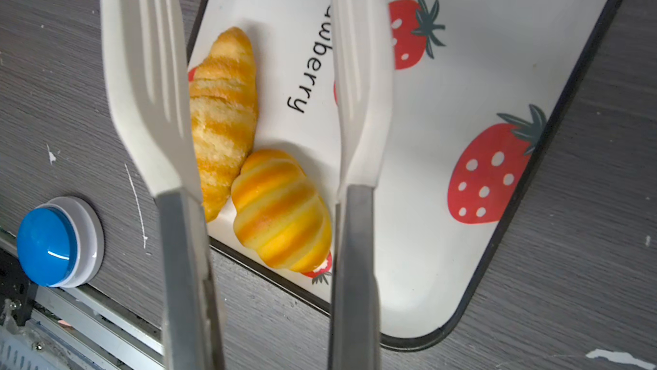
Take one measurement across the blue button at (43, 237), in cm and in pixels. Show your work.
Actual size ≈ 6.9 cm
Edges: (35, 208), (57, 282)
Size in pixels = √((57 − 35)² + (282 − 208)²) = 77 px
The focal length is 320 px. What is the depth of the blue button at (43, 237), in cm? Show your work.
Depth = focal length × actual size / size in pixels = 320 × 6.9 / 77 = 28.7 cm
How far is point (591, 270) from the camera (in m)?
0.208
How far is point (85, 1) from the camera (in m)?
0.320
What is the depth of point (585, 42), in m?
0.198
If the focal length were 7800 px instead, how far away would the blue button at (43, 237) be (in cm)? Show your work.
Depth = focal length × actual size / size in pixels = 7800 × 6.9 / 77 = 699.0 cm
